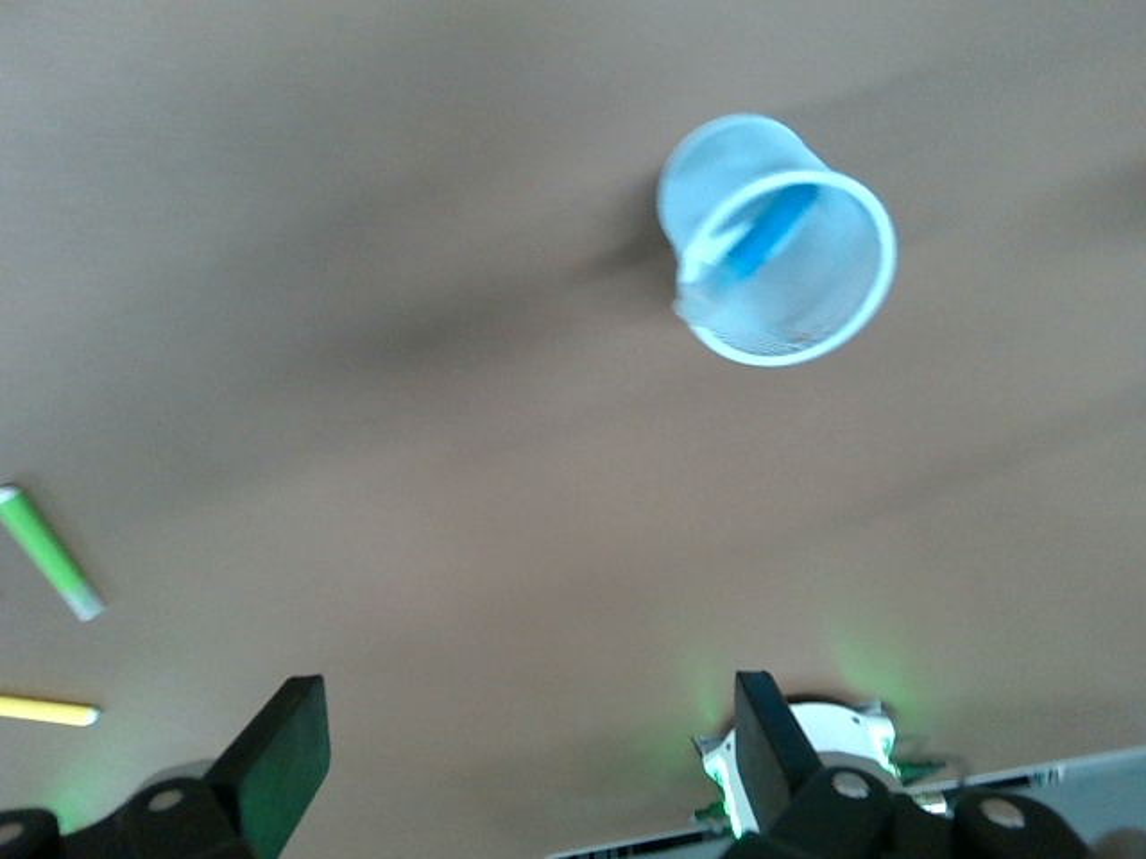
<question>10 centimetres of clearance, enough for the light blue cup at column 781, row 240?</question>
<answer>yep</answer>
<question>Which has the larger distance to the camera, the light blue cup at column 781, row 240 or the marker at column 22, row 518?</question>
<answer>marker</answer>
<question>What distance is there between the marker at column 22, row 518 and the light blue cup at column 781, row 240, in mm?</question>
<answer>538</answer>
